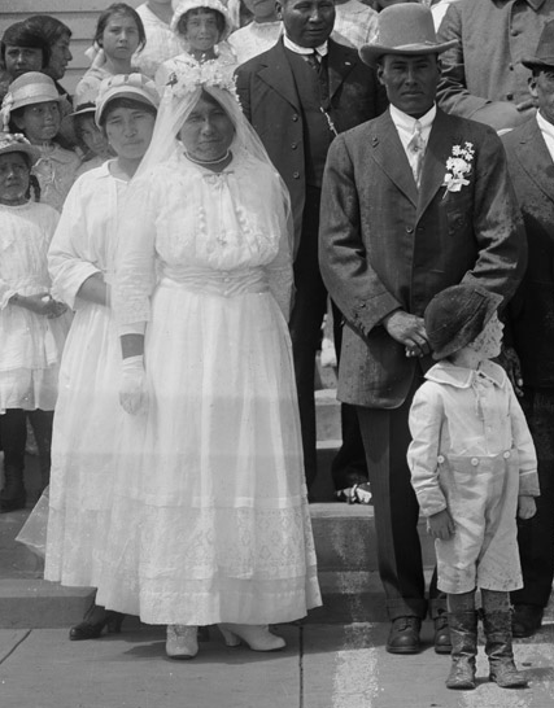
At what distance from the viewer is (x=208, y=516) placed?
201 inches

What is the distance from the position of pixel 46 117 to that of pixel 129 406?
1.52m

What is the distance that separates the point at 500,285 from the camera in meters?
4.99

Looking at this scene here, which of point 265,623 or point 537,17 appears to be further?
point 537,17

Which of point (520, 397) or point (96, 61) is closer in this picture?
point (520, 397)

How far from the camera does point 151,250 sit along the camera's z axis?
523 centimetres

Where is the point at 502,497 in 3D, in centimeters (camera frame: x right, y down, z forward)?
(70, 44, 480)

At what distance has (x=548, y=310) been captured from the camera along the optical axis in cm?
524

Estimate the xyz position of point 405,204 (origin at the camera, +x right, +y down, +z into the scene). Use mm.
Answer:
(426, -497, 5129)

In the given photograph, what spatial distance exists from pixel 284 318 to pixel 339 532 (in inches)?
32.5

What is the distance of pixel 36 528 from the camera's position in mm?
5486

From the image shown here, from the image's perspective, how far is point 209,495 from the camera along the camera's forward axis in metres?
5.11

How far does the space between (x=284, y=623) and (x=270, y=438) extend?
24.9 inches

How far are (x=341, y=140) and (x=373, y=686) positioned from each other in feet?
5.97

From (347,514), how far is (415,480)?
1002mm

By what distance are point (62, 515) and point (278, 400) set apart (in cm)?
85

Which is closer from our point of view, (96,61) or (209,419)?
(209,419)

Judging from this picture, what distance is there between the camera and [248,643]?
516 cm

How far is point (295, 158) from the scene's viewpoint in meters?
5.87

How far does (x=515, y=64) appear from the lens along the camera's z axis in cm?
638

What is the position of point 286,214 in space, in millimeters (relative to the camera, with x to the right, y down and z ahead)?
(32, -481, 5350)
